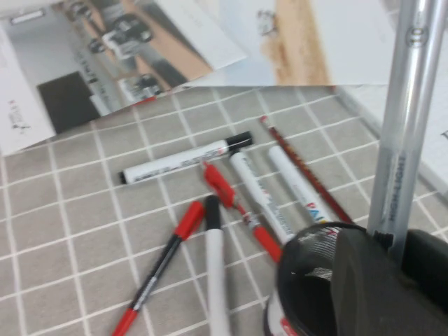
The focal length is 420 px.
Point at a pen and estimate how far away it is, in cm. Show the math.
Position in the image: (138, 173)
Opposite edges: (120, 178), (252, 138)
Size in the image = sqrt((252 - 120)**2 + (178 - 138)**2) = 138 px
Actual size ~ 14.4 cm
Depth = focal length * actual size / size in the image = 420 * 14.4 / 138 = 43.8 cm
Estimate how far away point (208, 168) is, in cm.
43.4
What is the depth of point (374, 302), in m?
0.074
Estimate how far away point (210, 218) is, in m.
0.398
